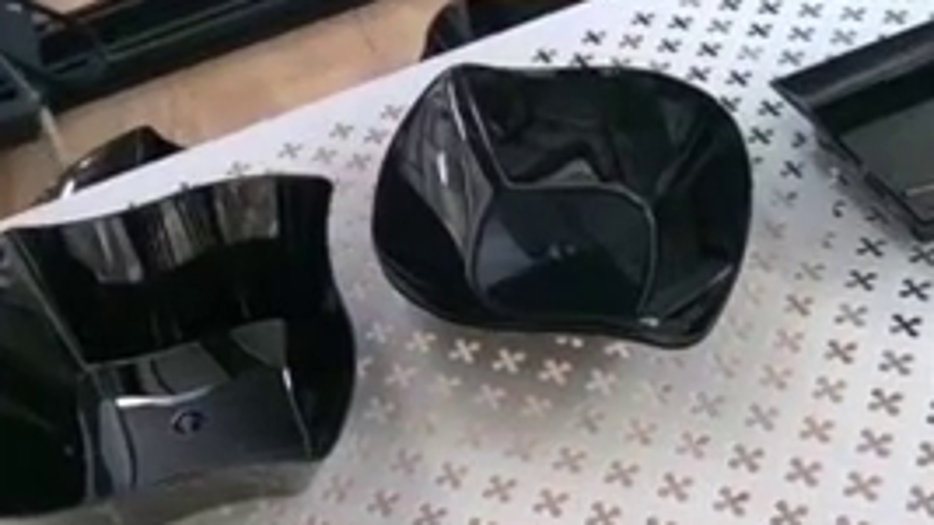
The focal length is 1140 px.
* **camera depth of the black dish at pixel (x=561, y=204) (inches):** 10.4
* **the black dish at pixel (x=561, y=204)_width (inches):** 3.3
